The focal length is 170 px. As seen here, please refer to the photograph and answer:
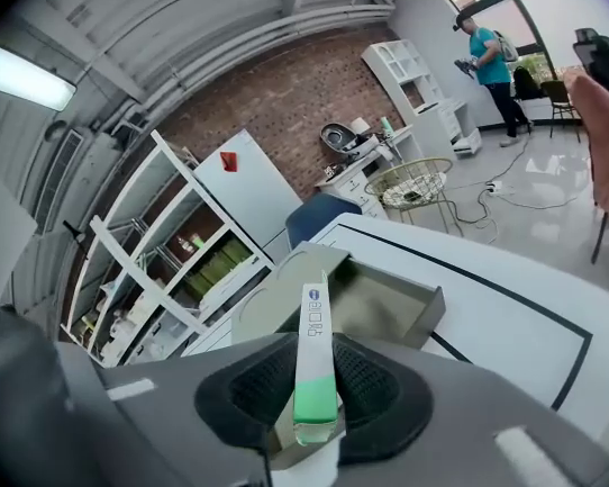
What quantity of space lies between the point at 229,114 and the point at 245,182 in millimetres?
1085

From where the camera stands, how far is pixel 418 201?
33.41 inches

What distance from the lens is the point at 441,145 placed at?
1.646 meters

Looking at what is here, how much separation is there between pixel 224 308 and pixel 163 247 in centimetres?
106.2

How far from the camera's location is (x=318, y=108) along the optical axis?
5.758 feet

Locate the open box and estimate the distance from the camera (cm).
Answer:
(389, 304), 18.5 cm

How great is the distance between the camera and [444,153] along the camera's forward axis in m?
1.680

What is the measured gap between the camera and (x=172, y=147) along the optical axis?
1.210 metres

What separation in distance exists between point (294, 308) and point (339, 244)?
0.215 meters

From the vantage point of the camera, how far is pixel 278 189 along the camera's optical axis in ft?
4.428

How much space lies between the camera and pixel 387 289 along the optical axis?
202mm

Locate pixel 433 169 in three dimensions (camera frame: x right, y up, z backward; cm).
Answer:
(136.3, 81.0, -145.7)

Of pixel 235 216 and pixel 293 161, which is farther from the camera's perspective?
pixel 293 161

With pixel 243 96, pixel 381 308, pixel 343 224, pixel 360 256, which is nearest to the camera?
pixel 381 308

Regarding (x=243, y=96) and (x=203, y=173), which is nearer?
(x=203, y=173)

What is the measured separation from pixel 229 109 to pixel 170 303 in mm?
2083

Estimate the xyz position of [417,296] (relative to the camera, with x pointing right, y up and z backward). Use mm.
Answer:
(120, -56, -154)

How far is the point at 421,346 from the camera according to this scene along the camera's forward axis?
0.124 metres
